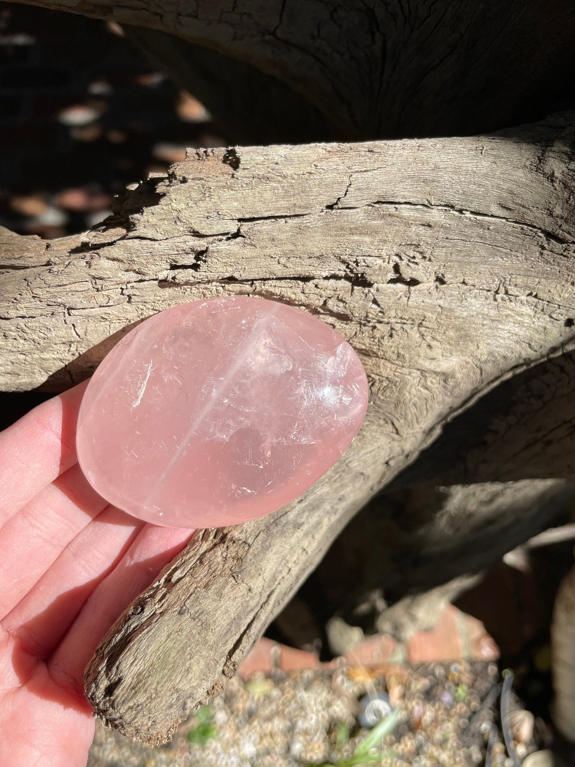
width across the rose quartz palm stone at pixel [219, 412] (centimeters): 5
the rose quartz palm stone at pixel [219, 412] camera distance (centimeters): 18
